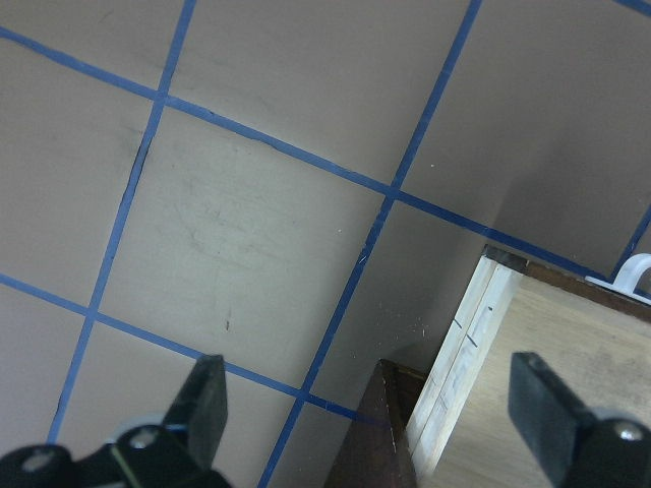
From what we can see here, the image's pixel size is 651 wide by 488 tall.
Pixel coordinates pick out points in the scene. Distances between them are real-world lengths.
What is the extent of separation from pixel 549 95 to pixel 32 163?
50.4 centimetres

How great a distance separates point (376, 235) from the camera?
18.65 inches

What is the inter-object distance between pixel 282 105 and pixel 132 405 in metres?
0.360

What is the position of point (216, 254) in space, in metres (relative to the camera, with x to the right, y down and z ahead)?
(-0.119, 0.012, 0.482)

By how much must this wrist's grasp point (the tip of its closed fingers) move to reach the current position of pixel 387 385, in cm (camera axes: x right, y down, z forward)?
(3.8, 9.4, 28.3)

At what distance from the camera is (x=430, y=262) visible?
47.8cm

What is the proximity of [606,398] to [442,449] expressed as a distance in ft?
0.475

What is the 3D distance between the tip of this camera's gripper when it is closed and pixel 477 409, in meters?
0.257

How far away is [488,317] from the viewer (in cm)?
31.8

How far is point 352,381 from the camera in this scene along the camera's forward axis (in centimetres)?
50.7

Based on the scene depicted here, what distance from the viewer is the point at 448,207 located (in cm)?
46.6

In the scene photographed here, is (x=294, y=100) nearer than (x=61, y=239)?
Yes

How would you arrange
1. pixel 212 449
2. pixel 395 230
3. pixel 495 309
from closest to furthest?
pixel 212 449, pixel 495 309, pixel 395 230

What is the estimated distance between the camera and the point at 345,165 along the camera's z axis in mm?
460

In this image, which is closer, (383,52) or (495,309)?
(495,309)

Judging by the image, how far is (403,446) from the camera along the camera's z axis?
14.05 inches

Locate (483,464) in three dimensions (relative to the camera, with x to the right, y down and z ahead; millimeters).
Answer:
(122, 179, 384)

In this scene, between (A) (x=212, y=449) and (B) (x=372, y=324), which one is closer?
(A) (x=212, y=449)

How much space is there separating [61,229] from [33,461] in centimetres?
45.2

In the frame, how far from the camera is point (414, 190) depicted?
46.4 cm

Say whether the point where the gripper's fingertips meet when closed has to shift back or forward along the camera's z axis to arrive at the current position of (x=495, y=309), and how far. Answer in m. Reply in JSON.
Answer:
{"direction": "forward", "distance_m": 0.155}

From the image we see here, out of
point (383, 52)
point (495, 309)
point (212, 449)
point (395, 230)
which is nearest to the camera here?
point (212, 449)

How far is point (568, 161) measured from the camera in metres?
0.454

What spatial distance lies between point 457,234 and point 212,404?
1.246 ft

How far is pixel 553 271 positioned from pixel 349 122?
0.791ft

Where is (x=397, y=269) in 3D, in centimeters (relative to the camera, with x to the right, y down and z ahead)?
(6.4, 2.7, 48.0)

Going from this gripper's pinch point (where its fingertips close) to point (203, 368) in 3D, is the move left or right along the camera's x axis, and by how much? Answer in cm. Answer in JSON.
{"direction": "left", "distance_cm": 4.8}
